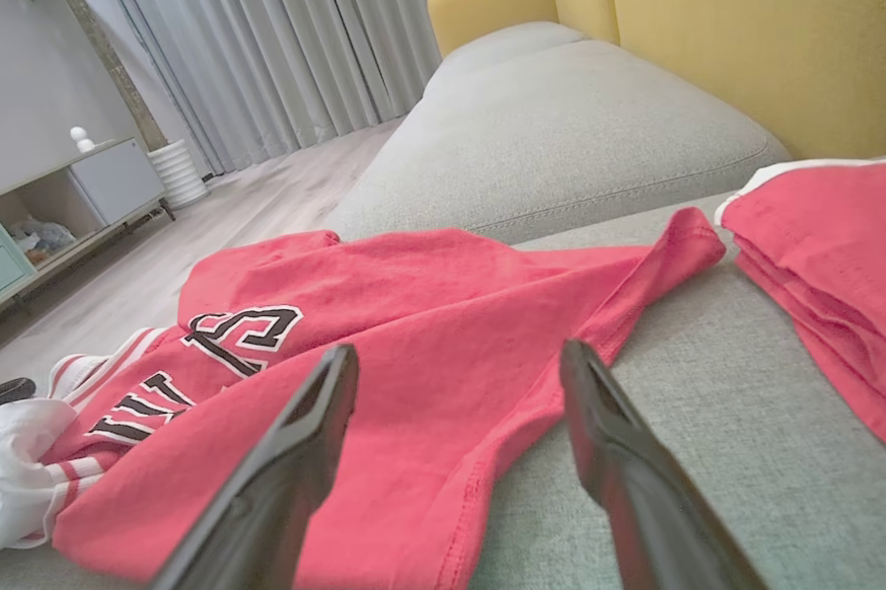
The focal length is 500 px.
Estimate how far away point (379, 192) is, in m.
0.64
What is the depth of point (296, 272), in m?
0.25
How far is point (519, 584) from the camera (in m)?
0.15
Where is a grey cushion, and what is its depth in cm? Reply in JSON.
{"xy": [566, 139], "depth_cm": 56.8}
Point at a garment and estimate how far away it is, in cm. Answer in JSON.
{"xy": [457, 309], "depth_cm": 21.6}
